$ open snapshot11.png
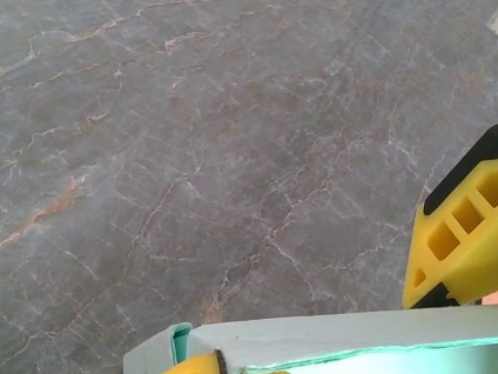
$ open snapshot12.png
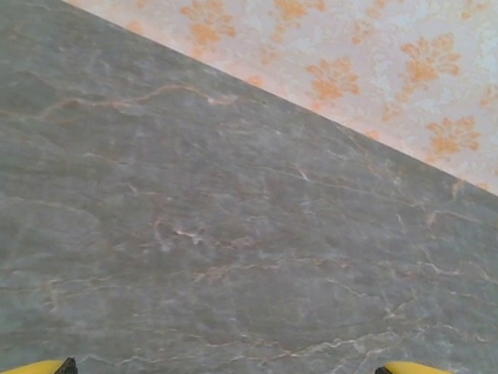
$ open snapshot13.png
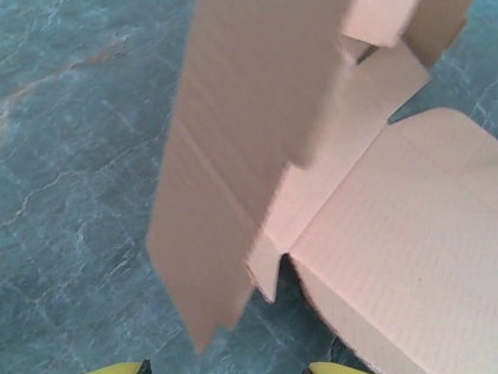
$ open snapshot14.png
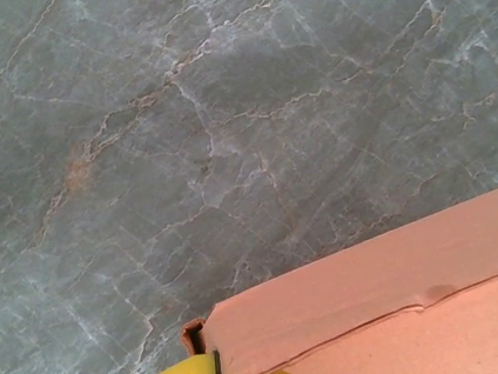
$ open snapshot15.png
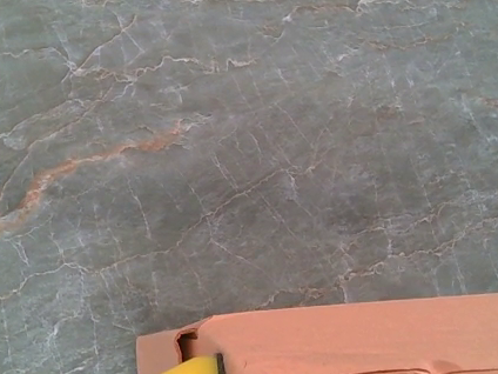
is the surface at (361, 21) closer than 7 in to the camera Nope
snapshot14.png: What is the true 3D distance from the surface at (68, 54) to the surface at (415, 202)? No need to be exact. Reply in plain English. Straight line: 7 in.
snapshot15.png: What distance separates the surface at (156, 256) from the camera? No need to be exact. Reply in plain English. Looks like 9 in.
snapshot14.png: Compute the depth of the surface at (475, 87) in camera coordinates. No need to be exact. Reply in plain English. Roughly 10 in.
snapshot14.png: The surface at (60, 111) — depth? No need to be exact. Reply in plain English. It's roughly 8 in from the lens.
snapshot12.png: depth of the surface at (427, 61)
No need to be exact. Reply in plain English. That's 18 in.
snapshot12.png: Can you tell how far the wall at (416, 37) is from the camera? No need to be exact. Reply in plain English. 18 in.
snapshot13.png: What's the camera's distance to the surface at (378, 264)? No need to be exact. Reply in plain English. Looks like 9 in.
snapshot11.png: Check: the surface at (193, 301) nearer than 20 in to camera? Yep
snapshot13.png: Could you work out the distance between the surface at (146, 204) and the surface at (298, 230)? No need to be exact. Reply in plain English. About 3 in, straight-line.
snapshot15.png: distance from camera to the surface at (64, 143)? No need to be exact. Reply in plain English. 9 in from the camera.
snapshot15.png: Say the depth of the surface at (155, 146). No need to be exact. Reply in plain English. The surface at (155, 146) sits about 9 in away.
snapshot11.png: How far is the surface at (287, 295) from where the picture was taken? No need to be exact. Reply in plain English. That's 10 in.
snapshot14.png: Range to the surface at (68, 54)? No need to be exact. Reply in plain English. Depth: 8 in.
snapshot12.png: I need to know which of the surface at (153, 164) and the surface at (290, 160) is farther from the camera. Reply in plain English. Probably the surface at (290, 160).
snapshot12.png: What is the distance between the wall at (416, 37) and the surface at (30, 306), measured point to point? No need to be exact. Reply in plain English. Estimated: 16 in.
